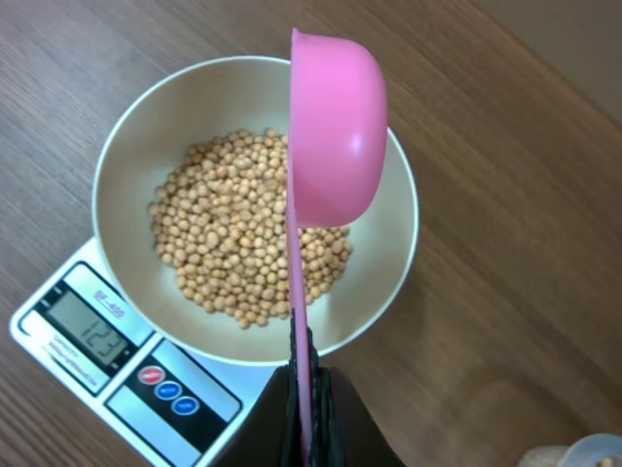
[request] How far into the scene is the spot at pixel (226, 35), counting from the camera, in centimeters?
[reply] around 35.6 cm
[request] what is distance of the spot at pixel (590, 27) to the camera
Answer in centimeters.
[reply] around 44.1 cm
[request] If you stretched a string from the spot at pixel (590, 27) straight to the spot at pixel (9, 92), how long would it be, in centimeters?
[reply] around 54.9 cm
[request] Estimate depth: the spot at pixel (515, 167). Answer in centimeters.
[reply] around 37.9 cm
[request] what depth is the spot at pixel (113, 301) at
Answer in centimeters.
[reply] around 26.6 cm
